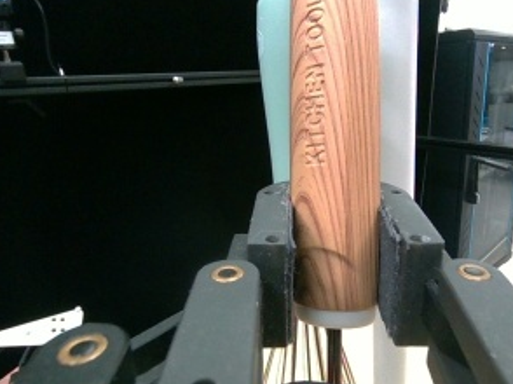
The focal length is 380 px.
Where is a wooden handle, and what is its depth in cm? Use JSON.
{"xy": [335, 96], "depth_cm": 9.1}
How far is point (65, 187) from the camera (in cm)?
101.1
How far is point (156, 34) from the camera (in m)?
1.04
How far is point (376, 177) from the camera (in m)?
0.10
